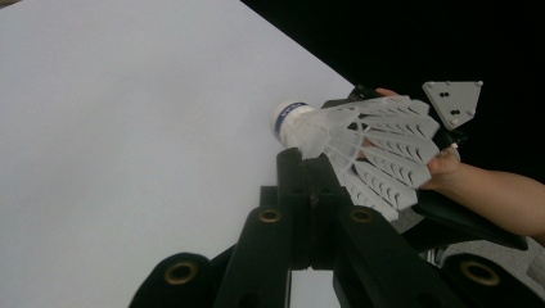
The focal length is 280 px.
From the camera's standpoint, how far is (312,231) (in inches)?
3.22

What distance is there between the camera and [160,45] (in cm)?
36.8

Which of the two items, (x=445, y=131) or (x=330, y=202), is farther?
(x=445, y=131)

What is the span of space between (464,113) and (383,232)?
286 millimetres

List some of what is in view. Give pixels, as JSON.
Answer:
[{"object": "shuttlecock", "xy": [359, 145]}]

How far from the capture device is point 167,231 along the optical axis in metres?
0.280

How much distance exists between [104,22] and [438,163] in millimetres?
438

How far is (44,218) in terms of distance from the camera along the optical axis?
242mm

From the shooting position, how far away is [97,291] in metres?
0.237

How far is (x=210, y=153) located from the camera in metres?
0.335

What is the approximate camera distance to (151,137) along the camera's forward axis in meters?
0.312

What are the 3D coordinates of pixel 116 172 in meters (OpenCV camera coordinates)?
(-0.159, 0.019, 0.282)

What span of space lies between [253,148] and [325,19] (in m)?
0.332

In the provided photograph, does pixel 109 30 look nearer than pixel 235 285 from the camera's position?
No

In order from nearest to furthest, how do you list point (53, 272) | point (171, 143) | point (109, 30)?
point (53, 272), point (171, 143), point (109, 30)

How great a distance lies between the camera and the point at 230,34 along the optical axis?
43.0cm

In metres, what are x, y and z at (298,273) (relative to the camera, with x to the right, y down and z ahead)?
(0.030, 0.137, 0.318)

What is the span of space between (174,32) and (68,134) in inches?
7.73
